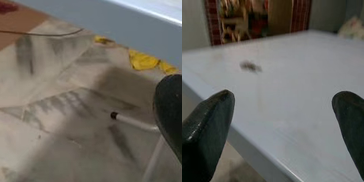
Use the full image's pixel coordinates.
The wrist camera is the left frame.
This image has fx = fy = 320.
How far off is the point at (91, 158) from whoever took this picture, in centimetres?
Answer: 107.5 centimetres
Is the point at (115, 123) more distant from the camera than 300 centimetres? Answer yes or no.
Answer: No
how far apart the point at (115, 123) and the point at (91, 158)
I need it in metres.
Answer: 0.197 metres
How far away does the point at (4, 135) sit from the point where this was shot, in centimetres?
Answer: 107.3 centimetres
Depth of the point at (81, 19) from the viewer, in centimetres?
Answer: 33.6 centimetres
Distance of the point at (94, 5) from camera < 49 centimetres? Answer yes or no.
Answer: Yes
